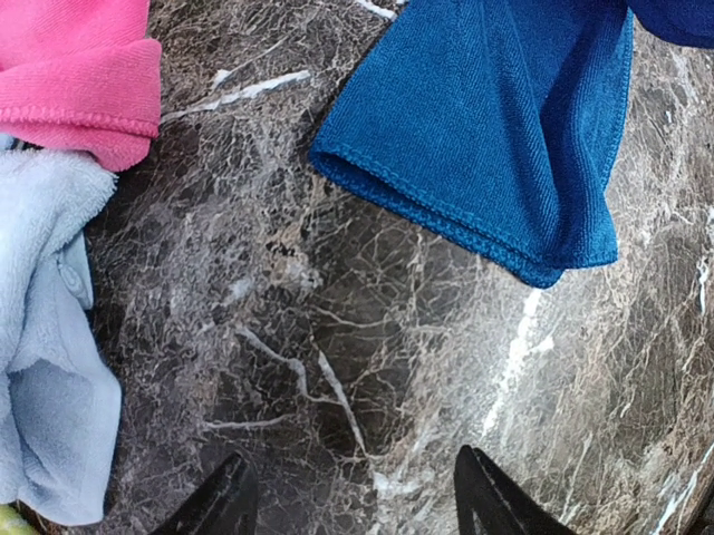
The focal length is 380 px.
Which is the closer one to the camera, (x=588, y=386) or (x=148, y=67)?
(x=148, y=67)

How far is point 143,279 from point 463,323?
134mm

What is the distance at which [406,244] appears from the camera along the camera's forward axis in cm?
14.9

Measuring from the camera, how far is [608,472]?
0.456 feet

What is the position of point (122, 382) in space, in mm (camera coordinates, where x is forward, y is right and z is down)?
(142, -98, 50)

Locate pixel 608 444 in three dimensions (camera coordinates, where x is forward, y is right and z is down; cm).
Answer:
(14.1, 12.5, 8.4)

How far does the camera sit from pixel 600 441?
0.141 meters

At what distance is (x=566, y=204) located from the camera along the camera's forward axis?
134 millimetres

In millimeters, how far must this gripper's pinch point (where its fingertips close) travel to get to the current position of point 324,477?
57

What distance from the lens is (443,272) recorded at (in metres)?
0.148

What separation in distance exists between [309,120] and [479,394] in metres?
0.133

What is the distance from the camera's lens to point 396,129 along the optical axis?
0.483 feet

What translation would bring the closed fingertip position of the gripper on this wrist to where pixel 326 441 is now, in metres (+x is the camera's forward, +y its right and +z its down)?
(0.049, -0.011, 0.014)

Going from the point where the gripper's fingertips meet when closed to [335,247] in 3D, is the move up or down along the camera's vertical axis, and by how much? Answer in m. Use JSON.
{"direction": "up", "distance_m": 0.062}

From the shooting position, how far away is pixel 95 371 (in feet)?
0.407

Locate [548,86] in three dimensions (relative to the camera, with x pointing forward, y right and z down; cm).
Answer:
(15.2, 9.6, -8.8)

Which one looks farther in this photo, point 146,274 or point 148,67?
point 146,274

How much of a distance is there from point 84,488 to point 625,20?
0.381 meters

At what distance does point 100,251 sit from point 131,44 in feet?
0.295

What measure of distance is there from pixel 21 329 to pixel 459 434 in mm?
181

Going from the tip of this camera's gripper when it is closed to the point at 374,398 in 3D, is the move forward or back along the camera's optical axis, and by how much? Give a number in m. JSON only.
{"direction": "forward", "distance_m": 0.051}

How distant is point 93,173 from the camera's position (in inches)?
5.11

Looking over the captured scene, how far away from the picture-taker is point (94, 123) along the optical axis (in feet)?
0.368
